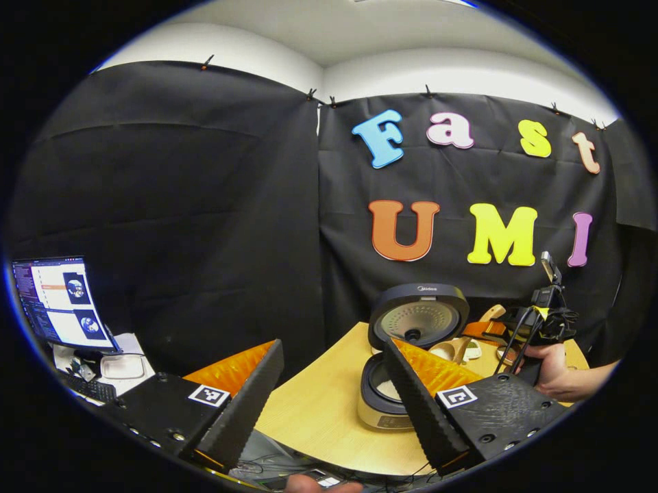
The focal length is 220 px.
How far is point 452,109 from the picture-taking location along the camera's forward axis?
0.707 meters

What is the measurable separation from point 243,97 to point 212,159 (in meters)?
0.335

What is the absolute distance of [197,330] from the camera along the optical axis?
2.022 feet

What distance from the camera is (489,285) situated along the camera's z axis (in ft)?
2.416

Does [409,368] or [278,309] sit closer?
[409,368]

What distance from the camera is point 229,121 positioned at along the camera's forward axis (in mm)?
612

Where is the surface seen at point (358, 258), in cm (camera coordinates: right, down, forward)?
(13.7, 6.3, 99.7)

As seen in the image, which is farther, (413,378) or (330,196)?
(330,196)

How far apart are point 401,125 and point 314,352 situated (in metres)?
1.360

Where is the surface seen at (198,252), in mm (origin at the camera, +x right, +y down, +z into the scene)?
(-430, 20, 627)

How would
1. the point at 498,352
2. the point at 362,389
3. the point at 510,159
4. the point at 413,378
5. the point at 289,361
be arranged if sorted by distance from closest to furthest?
the point at 413,378
the point at 362,389
the point at 498,352
the point at 510,159
the point at 289,361

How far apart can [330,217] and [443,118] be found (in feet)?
2.561

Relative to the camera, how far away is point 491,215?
722mm

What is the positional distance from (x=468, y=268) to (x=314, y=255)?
694mm

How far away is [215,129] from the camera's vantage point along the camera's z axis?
0.579m

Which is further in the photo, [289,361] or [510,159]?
[289,361]

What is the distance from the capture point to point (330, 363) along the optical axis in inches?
23.68

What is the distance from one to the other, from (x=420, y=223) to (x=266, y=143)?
745 mm

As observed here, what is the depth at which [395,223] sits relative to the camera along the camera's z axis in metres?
0.922

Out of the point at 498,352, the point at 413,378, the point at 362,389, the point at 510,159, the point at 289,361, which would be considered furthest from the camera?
the point at 289,361

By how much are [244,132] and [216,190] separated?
277 mm

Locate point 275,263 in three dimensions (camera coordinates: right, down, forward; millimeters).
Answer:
(-214, 76, 860)

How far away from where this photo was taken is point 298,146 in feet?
2.925
